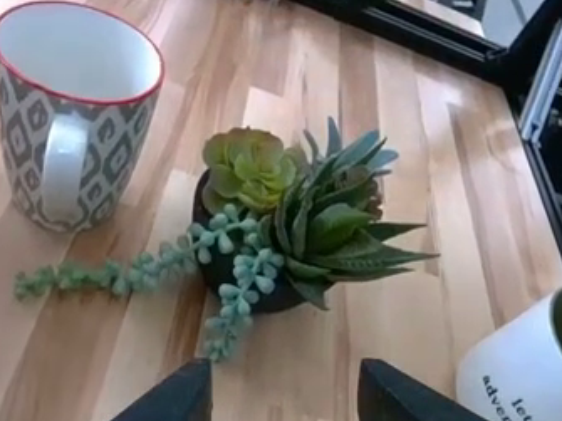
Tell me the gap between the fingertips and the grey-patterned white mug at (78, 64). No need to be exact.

about 0.27 meters

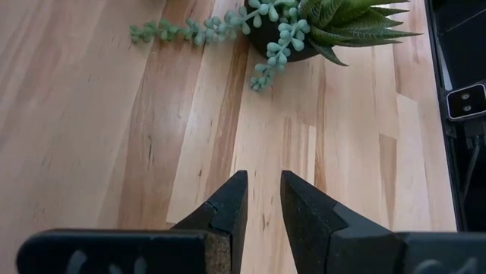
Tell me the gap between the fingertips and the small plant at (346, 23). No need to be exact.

about 0.15 meters

